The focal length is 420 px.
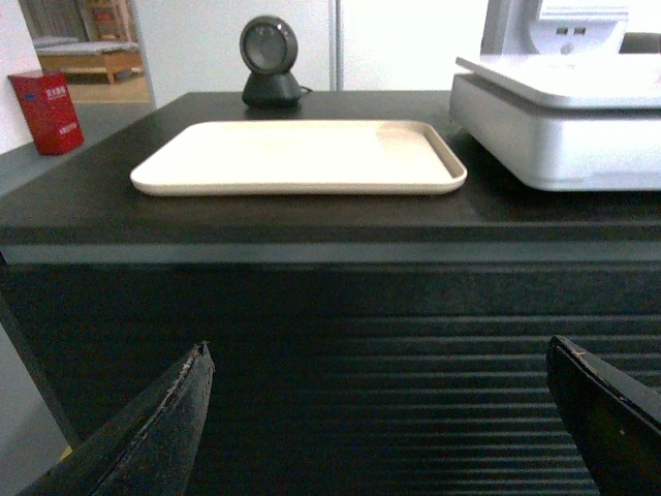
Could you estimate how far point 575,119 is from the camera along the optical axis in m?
0.30

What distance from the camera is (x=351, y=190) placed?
0.36 meters

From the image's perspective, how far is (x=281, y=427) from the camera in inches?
15.62

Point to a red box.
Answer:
(48, 110)

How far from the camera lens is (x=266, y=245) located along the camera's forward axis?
12.61 inches

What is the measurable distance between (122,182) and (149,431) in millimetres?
382

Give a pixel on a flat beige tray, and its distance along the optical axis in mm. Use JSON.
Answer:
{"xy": [301, 156], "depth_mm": 454}

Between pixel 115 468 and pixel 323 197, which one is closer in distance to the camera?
pixel 115 468

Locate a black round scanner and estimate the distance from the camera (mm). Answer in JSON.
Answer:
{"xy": [271, 60], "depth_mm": 662}

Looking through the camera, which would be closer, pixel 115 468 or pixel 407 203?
pixel 115 468

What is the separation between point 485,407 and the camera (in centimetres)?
38.8

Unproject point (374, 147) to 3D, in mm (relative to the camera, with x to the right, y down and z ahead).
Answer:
(39, -125, 479)

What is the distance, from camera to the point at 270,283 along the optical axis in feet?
1.08

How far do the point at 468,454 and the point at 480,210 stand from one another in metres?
0.26

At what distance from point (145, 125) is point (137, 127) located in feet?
0.04

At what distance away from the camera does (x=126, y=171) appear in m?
0.42

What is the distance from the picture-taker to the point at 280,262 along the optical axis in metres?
0.33

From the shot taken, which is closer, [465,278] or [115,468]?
[115,468]

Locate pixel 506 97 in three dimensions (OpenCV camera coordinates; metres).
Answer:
(0.146, -0.139, 0.365)

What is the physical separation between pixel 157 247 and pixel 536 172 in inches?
11.78
